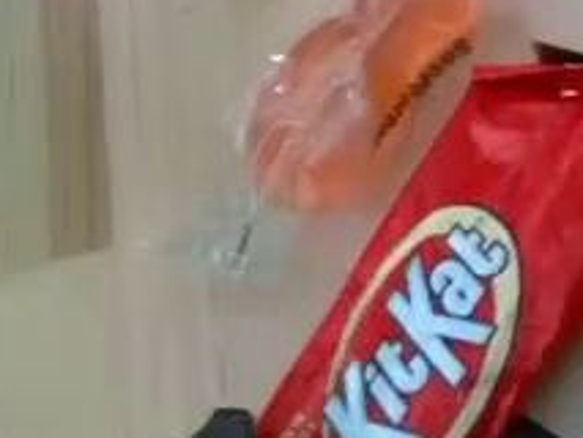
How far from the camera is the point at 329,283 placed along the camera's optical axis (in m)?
0.110

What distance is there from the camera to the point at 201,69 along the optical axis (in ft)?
0.418

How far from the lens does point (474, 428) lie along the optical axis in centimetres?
8.6

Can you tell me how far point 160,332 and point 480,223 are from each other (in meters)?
0.045

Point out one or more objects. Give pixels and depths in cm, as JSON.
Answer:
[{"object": "orange wrapped sweet", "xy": [346, 53], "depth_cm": 11.7}, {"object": "red KitKat bar", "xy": [458, 351], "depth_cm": 8.8}]

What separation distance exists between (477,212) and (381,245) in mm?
11

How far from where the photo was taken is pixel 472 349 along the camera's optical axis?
0.287 feet

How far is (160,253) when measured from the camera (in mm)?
118

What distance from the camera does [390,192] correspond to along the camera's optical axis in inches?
4.43

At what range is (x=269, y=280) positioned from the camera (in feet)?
0.369

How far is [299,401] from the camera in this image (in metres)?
0.092

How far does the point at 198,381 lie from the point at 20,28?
65 millimetres

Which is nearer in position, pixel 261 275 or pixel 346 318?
pixel 346 318

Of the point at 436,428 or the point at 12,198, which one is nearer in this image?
the point at 436,428

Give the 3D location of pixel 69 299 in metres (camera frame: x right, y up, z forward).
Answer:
(-0.030, -0.011, 0.119)

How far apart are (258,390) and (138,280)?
0.023 metres

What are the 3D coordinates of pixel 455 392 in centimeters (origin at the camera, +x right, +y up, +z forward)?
(1.6, -1.7, 8.7)
